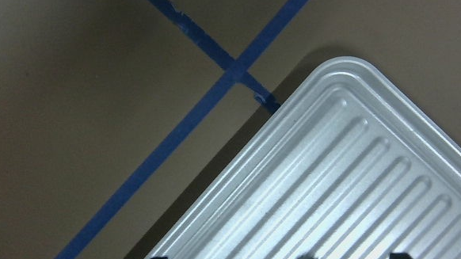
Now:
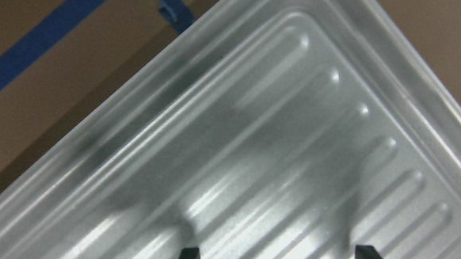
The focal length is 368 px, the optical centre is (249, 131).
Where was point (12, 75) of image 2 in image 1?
[174, 146]
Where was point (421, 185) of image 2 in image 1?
[429, 185]
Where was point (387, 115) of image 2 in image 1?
[402, 143]
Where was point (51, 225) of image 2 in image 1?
[205, 231]
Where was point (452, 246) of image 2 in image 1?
[454, 222]
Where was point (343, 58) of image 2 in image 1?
[369, 111]
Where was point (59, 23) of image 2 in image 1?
[197, 113]
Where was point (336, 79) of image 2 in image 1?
[366, 125]
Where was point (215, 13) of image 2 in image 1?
[291, 98]
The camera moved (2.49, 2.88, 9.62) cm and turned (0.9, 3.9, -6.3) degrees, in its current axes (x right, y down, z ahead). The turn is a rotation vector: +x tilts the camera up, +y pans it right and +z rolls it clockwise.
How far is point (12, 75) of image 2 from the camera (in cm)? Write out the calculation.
In image 1: (174, 146)
Lens distortion: small
With the camera's turn undone = (174, 146) rotated by (-0.9, -3.9, 6.3) degrees = (146, 142)
Shift in x = 146 - 12 = 134 px
Pixels from centre = 146 - 249 = -103 px
Depth = (focal length × move right - pixels from centre × move ahead) / shift = (368 × 2.49 - (-103) × 9.62) / 134 = (916.32 - (-990.86)) / 134 = 1907.18 / 134 = 14.2 cm
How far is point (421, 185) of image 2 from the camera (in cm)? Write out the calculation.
In image 1: (429, 185)
Lens distortion: small
With the camera's turn undone = (429, 185) rotated by (-0.9, -3.9, 6.3) degrees = (392, 207)
Shift in x = 392 - 421 = -29 px
Pixels from centre = 392 - 249 = 143 px
Depth = (focal length × move right - pixels from centre × move ahead) / shift = (368 × 2.49 - 143 × 9.62) / (-29) = (916.32 - 1375.66) / (-29) = -459.34 / (-29) = 15.8 cm
